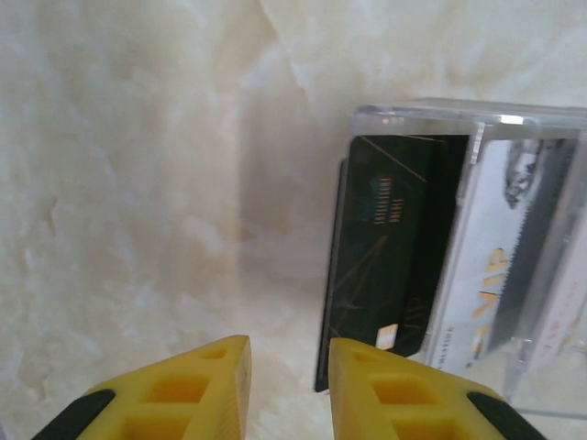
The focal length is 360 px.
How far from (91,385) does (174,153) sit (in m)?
0.200

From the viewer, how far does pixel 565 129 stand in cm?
11.1

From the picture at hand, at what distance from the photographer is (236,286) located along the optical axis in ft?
0.671

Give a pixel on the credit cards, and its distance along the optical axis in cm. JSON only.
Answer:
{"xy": [386, 247], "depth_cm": 11.7}

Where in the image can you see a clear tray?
(459, 115)

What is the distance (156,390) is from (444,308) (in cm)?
9.2

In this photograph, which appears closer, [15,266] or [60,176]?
[60,176]

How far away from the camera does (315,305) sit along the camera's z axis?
0.195m

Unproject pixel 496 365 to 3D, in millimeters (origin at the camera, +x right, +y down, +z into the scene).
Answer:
(106, 72, 181)

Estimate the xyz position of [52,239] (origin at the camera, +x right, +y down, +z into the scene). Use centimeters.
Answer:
(-14.9, 1.1, 22.8)

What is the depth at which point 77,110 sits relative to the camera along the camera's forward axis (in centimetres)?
19.1

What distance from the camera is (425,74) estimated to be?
0.145 meters

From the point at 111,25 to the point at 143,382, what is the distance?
0.172 metres

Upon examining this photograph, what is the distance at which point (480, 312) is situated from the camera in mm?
131

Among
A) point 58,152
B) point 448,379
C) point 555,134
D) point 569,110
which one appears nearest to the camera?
point 448,379

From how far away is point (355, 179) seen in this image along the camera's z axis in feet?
0.332

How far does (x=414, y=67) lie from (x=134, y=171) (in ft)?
0.486

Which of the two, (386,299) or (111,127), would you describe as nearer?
(386,299)

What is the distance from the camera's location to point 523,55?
135 millimetres
